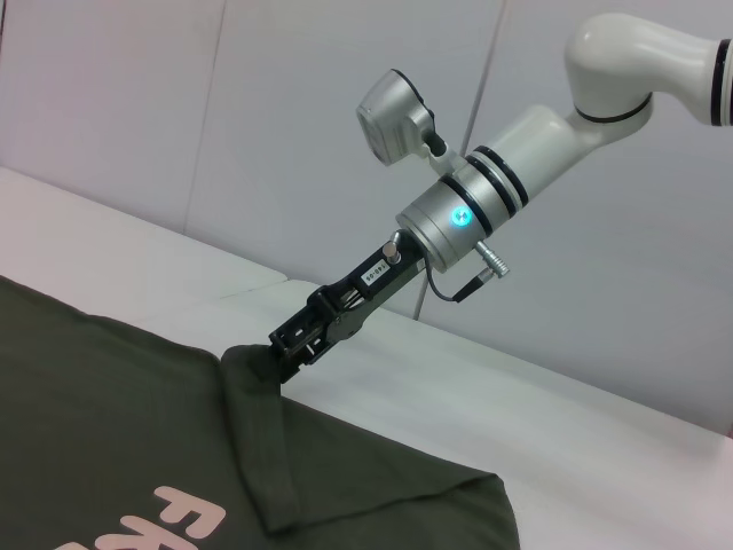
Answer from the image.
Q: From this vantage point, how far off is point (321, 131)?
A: 0.89m.
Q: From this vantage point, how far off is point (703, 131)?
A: 0.75m.
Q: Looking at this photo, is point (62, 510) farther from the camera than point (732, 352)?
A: No.
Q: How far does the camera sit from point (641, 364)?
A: 0.81m.
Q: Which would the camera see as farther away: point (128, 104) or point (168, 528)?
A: Point (128, 104).
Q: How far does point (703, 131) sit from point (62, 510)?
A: 0.70m.
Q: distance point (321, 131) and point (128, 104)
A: 0.29m.
